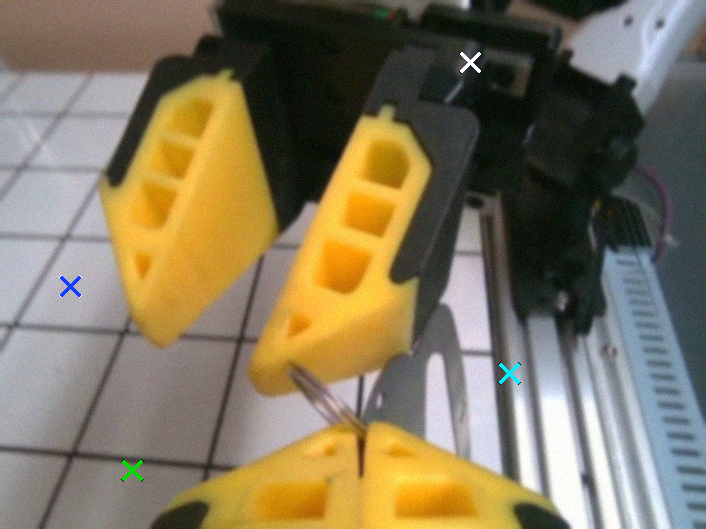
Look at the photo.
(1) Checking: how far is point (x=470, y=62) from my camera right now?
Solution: 4.3 inches
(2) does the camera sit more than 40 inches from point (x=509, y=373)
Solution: no
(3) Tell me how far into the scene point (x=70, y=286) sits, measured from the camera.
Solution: 17.0 inches
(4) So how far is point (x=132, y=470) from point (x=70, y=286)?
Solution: 7.5 inches
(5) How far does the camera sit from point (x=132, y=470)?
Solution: 12.9 inches
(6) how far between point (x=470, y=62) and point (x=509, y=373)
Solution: 11.6 inches
